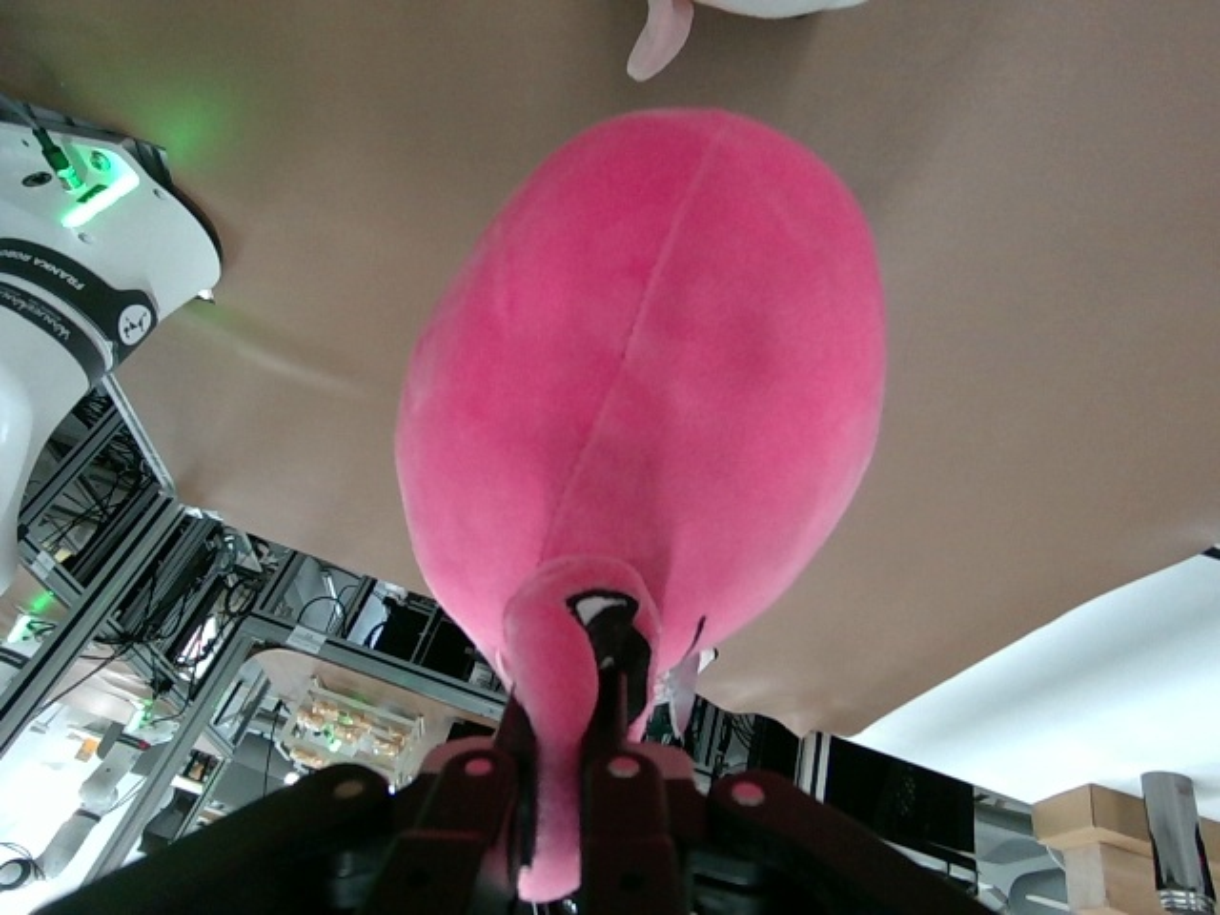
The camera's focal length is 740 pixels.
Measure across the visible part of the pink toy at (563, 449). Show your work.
Physical size ≈ 11.5 cm
Opposite edges: (418, 345), (772, 600)
Size in pixels = sqrt((772 - 418)^2 + (600 - 345)^2) = 436 px
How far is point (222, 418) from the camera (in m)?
1.012
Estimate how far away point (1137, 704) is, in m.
0.938
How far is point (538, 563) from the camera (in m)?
0.158
